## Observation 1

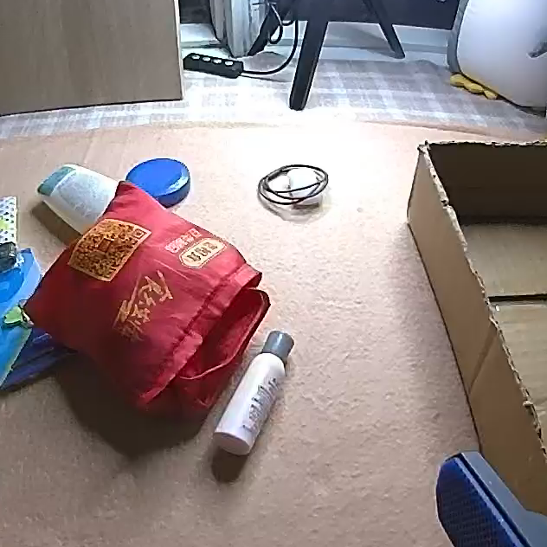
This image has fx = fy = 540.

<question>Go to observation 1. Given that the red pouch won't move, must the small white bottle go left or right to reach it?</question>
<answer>left</answer>
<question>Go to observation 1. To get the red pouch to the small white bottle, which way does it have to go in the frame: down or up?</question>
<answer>down</answer>
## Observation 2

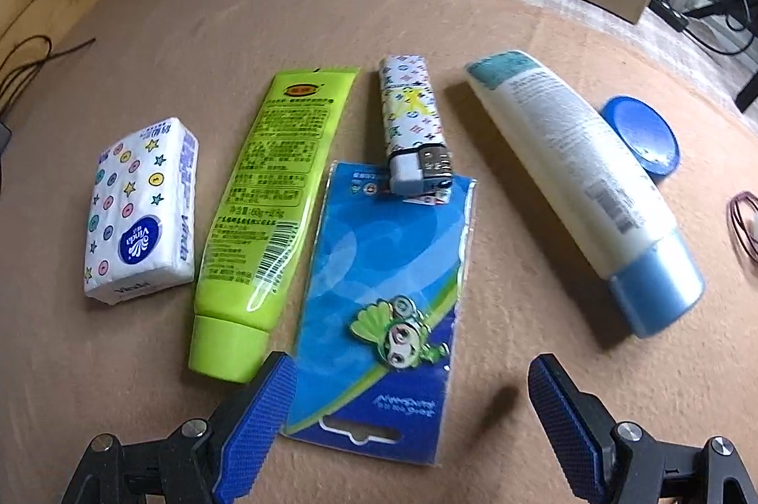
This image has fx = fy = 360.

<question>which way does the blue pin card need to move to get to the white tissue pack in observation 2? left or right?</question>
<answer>left</answer>
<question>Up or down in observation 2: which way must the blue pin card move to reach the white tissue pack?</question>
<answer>up</answer>
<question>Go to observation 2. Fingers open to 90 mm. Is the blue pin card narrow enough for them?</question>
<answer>Yes</answer>
